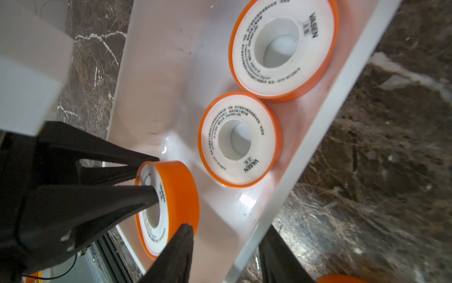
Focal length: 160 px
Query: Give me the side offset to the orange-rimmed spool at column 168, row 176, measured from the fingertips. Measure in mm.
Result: left: 44
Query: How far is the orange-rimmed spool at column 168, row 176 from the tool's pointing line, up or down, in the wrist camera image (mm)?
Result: up: 11
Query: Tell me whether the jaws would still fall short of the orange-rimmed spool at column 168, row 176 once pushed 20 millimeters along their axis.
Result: yes
